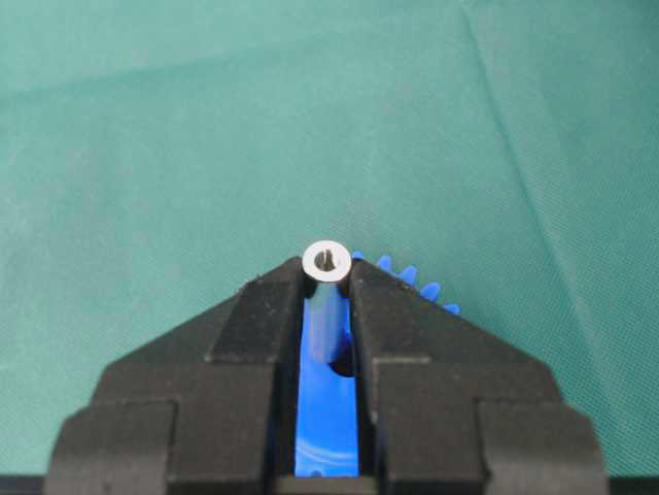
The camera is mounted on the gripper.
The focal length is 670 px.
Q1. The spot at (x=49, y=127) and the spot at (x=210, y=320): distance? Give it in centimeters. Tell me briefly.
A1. Around 22 cm.

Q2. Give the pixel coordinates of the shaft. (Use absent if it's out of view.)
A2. (x=326, y=299)

